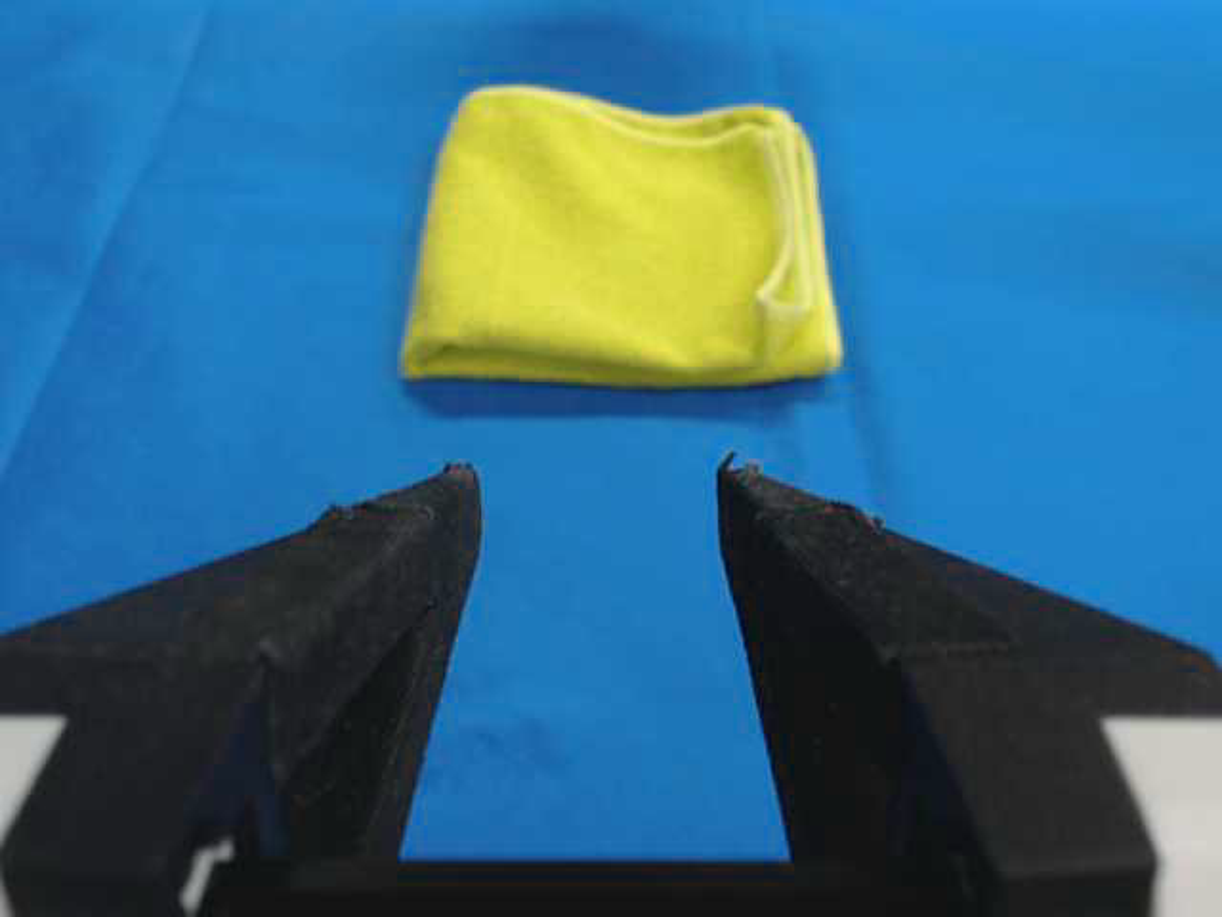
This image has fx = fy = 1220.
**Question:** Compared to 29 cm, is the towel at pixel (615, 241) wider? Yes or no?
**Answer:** no

